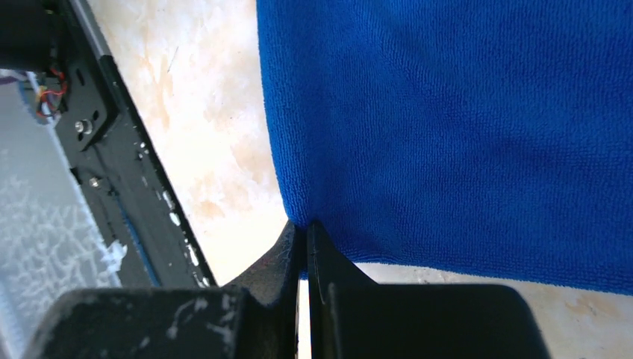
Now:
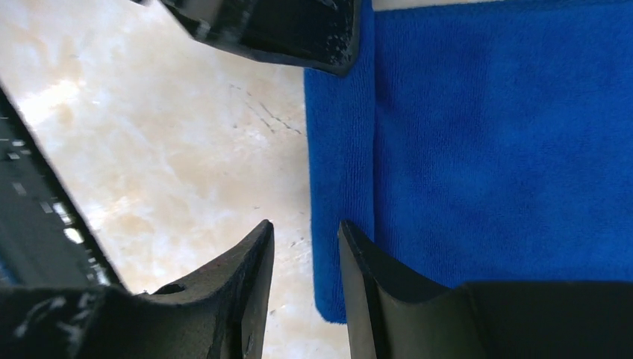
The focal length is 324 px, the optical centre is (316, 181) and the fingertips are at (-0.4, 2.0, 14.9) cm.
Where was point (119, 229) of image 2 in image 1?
[201, 213]
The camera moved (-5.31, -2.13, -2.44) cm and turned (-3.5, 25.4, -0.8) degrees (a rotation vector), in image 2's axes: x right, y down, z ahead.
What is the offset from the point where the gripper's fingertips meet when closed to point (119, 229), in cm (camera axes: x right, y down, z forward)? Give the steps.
Same point in image 1: (201, 213)
Lens distortion: small
Corrected for the turn = (201, 213) rotated by (3.5, -25.4, 0.8) degrees = (-7, 197)
Disparity in x = -7 − 119 = -126 px
Pixels from centre = -7 − 316 = -323 px
Depth = (focal length × move right − pixels from centre × move ahead) / disparity = (324 × (-5.31) − (-323) × (-2.44)) / (-126) = (-1720.44 − 788.12) / (-126) = -2508.56 / (-126) = 19.9 cm
Right of the camera ≈ -12.3 cm
Down from the camera ≈ 3.0 cm
Offset = (right, down, depth) − fingertips = (-12.3, 3.0, 19.9) − (-0.4, 2.0, 14.9) = (-11.9, 1.0, 5.0) cm
Between the fingers? no
